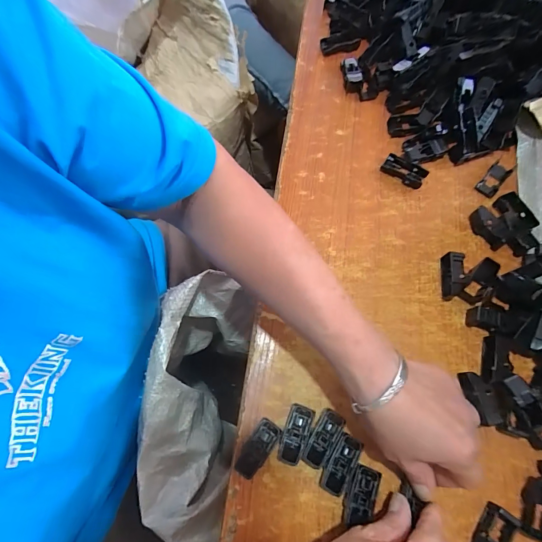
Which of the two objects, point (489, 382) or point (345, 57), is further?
point (345, 57)

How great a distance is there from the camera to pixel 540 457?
319 mm

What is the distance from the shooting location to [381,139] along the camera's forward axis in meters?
0.441

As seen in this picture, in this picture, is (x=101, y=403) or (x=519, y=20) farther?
(x=519, y=20)

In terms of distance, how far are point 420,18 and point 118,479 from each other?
2.253 ft

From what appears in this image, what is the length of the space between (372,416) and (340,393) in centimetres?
8.0

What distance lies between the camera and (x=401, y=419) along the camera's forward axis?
250mm

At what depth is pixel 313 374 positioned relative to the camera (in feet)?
1.120

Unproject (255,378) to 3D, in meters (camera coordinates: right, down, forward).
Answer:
(-0.015, 0.109, 0.339)

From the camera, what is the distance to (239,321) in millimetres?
441

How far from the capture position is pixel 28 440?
0.216 meters

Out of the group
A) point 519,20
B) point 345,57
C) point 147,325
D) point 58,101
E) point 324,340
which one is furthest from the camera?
point 345,57

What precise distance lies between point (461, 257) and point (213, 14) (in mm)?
471

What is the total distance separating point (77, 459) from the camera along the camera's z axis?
0.264 m

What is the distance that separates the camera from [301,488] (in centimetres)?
30.6

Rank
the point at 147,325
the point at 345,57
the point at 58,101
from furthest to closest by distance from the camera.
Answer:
the point at 345,57
the point at 147,325
the point at 58,101

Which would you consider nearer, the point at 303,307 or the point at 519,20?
the point at 303,307

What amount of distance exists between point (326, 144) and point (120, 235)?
29.4cm

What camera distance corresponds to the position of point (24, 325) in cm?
21.1

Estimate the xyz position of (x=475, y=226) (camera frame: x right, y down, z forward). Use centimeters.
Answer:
(24.2, -5.2, 39.9)

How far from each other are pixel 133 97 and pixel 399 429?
0.952ft

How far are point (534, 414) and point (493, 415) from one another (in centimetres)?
4.3

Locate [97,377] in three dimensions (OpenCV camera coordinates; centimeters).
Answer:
(-13.9, 8.6, 27.0)
